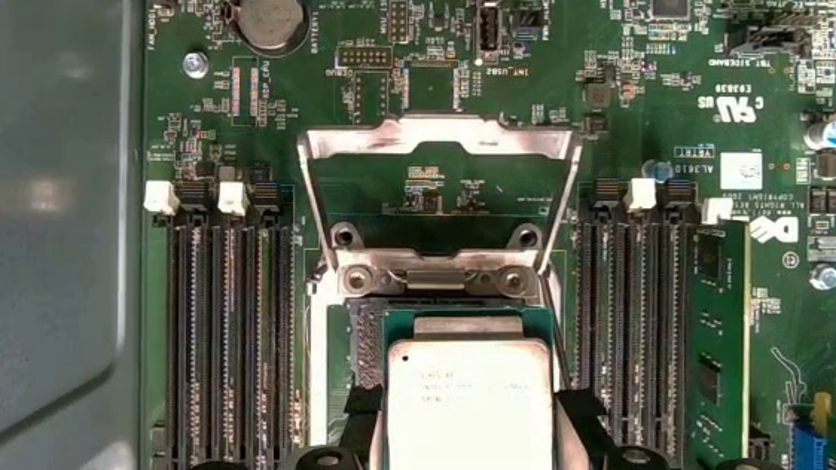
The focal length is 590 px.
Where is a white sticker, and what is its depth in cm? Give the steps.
Location: (741, 168)
Edge pixels: (720, 171), (762, 171)
Apparent span = 762 - 720 = 42 px
Actual span ~ 1.3 cm
Distance from the camera = focal length * actual span / apparent span = 590 * 1.3 / 42 = 18.3 cm
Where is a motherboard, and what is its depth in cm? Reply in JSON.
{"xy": [668, 127], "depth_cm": 18.1}
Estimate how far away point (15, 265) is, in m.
0.129
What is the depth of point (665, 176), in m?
0.172
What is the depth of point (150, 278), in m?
0.177
